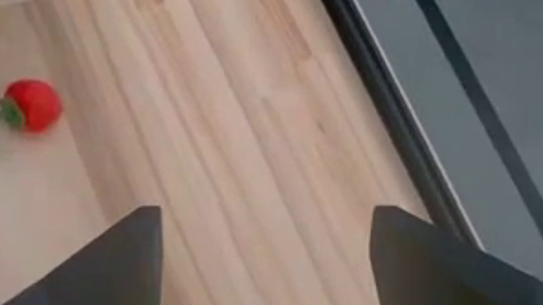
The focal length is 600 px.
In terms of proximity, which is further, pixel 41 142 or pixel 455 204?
pixel 455 204

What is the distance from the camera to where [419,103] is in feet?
5.710

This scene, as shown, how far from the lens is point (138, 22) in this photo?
49.7 cm

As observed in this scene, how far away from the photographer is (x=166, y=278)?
0.455m

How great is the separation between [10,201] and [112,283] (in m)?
0.386

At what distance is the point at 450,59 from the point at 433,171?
135.2 centimetres

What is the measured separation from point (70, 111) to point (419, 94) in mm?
1428

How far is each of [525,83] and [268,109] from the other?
1.641 meters

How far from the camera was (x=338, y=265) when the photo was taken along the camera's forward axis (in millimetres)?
522

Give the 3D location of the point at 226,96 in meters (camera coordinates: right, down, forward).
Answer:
(-0.040, -0.049, 0.515)

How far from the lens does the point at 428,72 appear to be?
70.26 inches

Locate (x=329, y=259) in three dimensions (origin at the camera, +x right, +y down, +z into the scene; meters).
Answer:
(0.048, 0.091, 0.519)

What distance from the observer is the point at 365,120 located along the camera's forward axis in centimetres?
57.2

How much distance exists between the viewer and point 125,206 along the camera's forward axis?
45.4 cm

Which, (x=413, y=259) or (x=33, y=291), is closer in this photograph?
(x=33, y=291)

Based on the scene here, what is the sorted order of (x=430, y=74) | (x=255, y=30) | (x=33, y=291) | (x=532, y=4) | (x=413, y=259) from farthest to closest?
(x=532, y=4) → (x=430, y=74) → (x=255, y=30) → (x=413, y=259) → (x=33, y=291)

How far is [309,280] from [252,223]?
68 millimetres

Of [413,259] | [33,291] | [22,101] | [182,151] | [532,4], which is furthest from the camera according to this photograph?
[532,4]

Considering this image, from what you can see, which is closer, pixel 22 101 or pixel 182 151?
pixel 22 101

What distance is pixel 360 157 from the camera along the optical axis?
560 millimetres

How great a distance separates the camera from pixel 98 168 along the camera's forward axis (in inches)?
17.77

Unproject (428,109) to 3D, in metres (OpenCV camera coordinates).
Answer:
(0.447, -0.127, 1.750)

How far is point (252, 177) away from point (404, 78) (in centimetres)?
132.0
